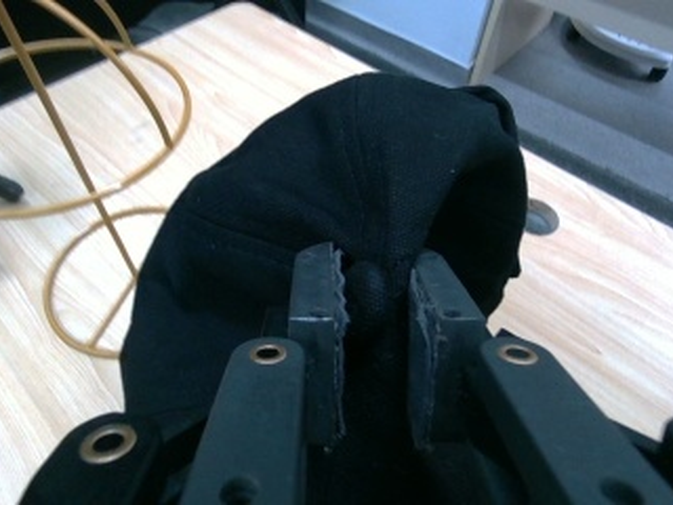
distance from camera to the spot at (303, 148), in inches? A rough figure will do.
It's about 5 in away.
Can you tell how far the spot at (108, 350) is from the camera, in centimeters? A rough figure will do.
It's about 36 cm away.
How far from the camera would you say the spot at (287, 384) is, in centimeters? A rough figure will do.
About 6 cm from the camera.
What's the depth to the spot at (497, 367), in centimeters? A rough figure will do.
Around 7 cm.
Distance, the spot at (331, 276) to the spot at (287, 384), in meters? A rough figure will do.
They're about 0.03 m apart.
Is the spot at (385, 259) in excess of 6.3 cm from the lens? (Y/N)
Y
